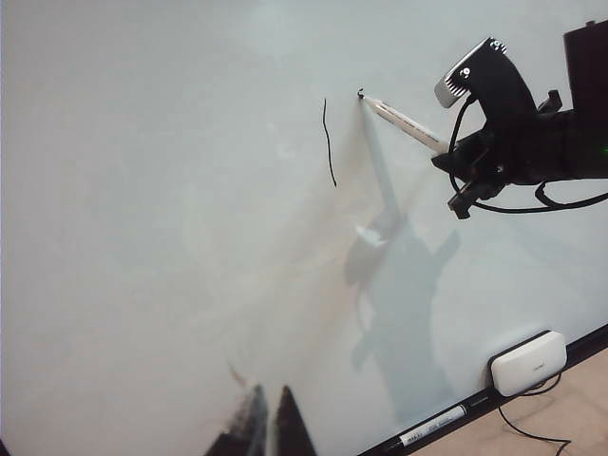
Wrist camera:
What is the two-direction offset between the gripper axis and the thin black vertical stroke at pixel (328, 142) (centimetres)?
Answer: 2.4 centimeters to the right / 7.8 centimeters down.
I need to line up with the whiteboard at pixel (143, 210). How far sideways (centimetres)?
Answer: 17.3 centimeters to the left.
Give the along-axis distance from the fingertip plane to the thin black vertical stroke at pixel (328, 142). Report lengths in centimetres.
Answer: 43.1 centimeters.
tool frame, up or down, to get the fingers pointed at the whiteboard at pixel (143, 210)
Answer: Down.
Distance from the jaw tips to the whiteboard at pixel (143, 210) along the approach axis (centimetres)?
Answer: 34.6 centimeters.
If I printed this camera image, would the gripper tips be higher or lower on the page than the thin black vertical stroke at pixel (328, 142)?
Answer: Lower.
